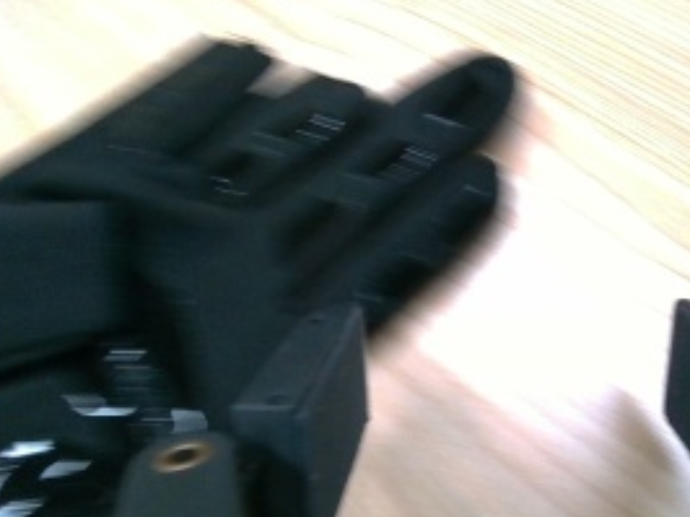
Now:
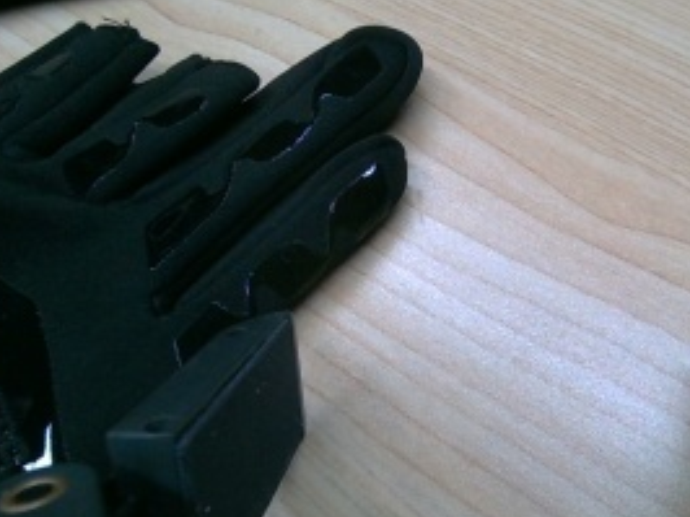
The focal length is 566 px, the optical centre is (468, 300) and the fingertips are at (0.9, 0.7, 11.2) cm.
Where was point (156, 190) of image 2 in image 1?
[283, 199]
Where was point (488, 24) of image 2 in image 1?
[580, 51]
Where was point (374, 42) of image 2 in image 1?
[473, 65]
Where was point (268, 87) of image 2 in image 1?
[379, 105]
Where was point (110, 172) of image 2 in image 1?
[242, 180]
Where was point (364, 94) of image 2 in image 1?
[464, 116]
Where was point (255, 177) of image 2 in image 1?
[367, 190]
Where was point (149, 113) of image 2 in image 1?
[278, 126]
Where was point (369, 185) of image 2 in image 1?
[466, 202]
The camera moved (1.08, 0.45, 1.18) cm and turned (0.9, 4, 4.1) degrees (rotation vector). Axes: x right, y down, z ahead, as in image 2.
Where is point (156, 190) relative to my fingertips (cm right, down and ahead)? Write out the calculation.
In image 1: (283, 199)
Lens distortion: small
With the camera's turn undone = (283, 199) rotated by (-0.9, -4, -4.1) degrees = (232, 221)
Disparity in x = 232 - 156 = 76 px
Pixels from centre = 232 - 468 = -236 px
Depth = (focal length * move right - pixels from centre * move ahead) / disparity = (566 * 1.08 - (-236) * 1.18) / 76 = (611.28 - (-278.48)) / 76 = 889.76 / 76 = 11.7 cm
Right of the camera = (x - centre x) * depth / focal length = (156 - 468) * 11.7 / 566 = -6.4 cm
Down from the camera = (y - centre y) * depth / focal length = (190 - 300) * 11.7 / 566 = -2.3 cm
Offset = (right, down, depth) - fingertips = (-6.4, -2.3, 11.7) - (0.9, 0.7, 11.2) = (-7.3, -3.0, 0.5) cm
If I closed now, would that point be between the fingertips? no
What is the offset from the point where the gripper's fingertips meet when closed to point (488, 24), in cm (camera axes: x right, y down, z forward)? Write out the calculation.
In image 1: (580, 51)
Lens distortion: small
With the camera's turn undone = (580, 51) rotated by (-0.9, -4, -4.1) degrees = (521, 58)
Disparity in y = 58 - 24 = 34 px
Pixels from centre = 58 - 300 = -242 px
Depth = (focal length * move down - pixels from centre * move ahead) / disparity = (566 * 0.45 - (-242) * 1.18) / 34 = (254.7 - (-285.56)) / 34 = 540.26 / 34 = 15.9 cm
Right of the camera = (x - centre x) * depth / focal length = (488 - 468) * 15.9 / 566 = 0.6 cm
Down from the camera = (y - centre y) * depth / focal length = (24 - 300) * 15.9 / 566 = -7.8 cm
Offset = (right, down, depth) - fingertips = (0.6, -7.8, 15.9) - (0.9, 0.7, 11.2) = (-0.3, -8.5, 4.7) cm
If I closed now, would that point be between the fingertips? no
